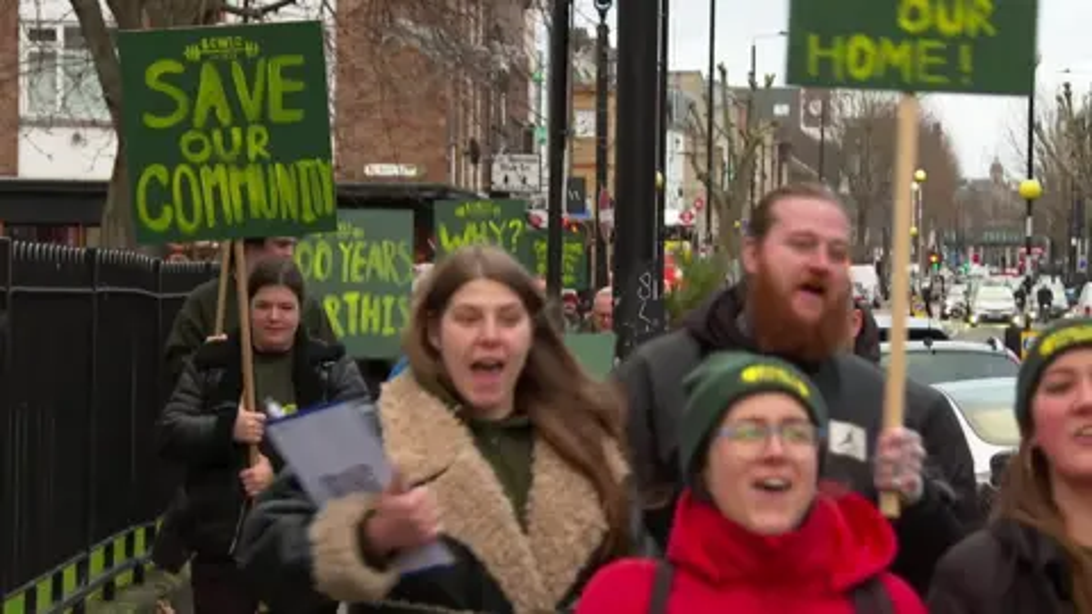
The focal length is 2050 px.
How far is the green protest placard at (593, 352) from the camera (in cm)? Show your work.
Edges: (564, 339), (615, 339)
Actual span ~ 32.1 cm
Span in the image = 615 - 564 = 51 px
Depth = focal length * actual span / span in the image = 2050 * 32.1 / 51 = 1290.3 cm
